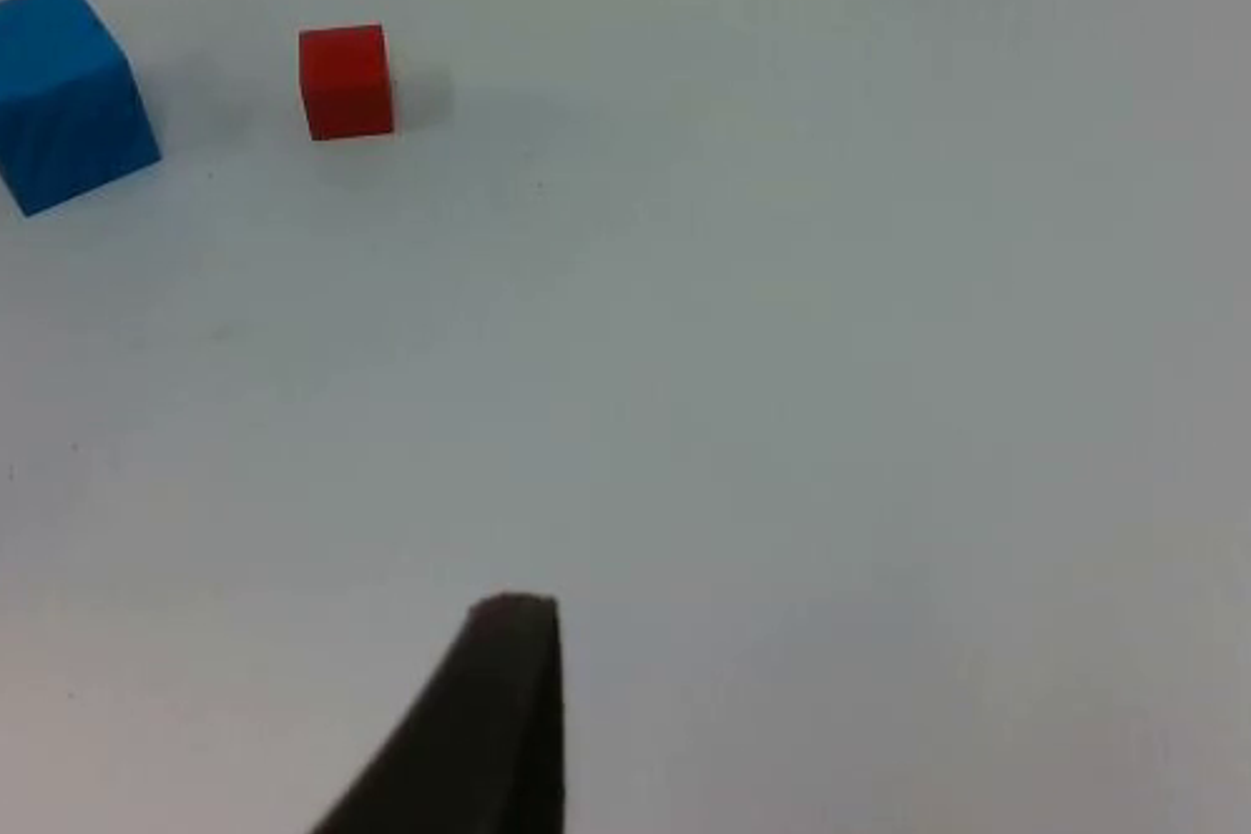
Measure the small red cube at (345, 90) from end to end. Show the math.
True size: about 3.9 cm
Endpoints: (339, 27), (350, 137)
Size in the image = sqrt((350 - 339)^2 + (137 - 27)^2) = 111 px
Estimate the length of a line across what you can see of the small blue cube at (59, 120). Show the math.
True size: about 6.7 cm
Endpoints: (7, 0), (89, 189)
Size in the image = sqrt((89 - 7)^2 + (189 - 0)^2) = 206 px
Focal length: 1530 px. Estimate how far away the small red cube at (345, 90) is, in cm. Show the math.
Depth = focal length * true size / size in the image = 1530 * 3.9 / 111 = 53.8 cm
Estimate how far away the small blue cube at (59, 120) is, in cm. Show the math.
Depth = focal length * true size / size in the image = 1530 * 6.7 / 206 = 49.8 cm
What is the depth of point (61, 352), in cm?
48.8
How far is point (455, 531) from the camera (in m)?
0.448
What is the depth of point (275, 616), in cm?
42.9
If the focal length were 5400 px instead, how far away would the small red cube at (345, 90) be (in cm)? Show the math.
Depth = focal length * true size / size in the image = 5400 * 3.9 / 111 = 189.7 cm
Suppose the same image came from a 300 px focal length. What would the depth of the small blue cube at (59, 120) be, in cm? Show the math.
Depth = focal length * true size / size in the image = 300 * 6.7 / 206 = 9.8 cm
